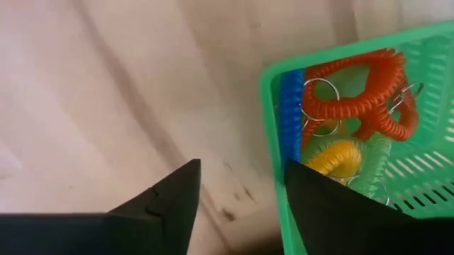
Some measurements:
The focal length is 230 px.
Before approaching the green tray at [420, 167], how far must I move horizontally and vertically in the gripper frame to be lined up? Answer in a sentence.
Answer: The gripper should go 4.9 inches to the right and 0.9 inches down.
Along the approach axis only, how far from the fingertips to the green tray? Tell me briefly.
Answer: Around 1.6 inches forward.
